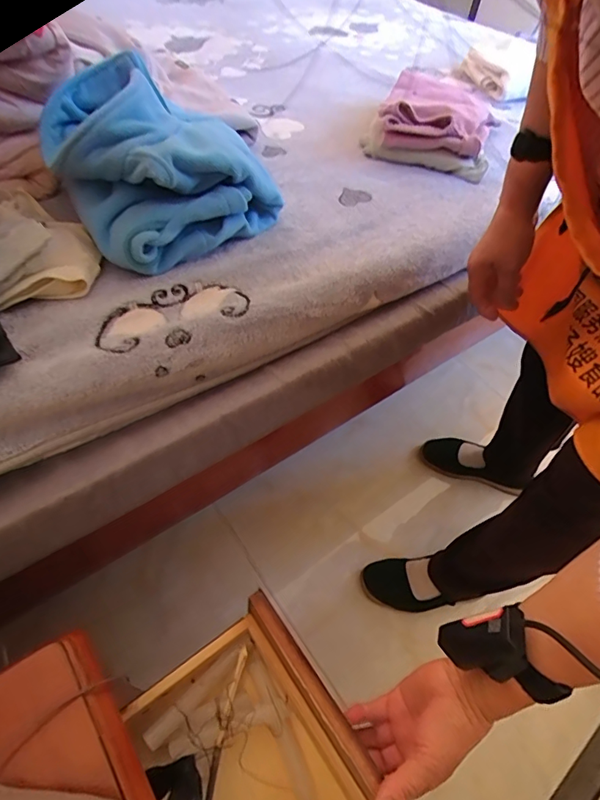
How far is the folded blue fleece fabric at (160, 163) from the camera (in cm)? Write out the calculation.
Opposite edges: (91, 64), (210, 252)
Physical span ≈ 27.9 cm
Span in pixels = sqrt((210 - 91)^2 + (252 - 64)^2) = 222 px
Focal length ≈ 440 px
Distance = focal length * physical span / span in pixels = 440 * 27.9 / 222 = 55.3 cm
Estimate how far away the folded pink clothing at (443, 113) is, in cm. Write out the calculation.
Opposite edges: (380, 106), (494, 123)
Physical span ≈ 20.7 cm
Span in pixels = sqrt((494 - 380)^2 + (123 - 106)^2) = 115 px
Distance = focal length * physical span / span in pixels = 440 * 20.7 / 115 = 79.2 cm
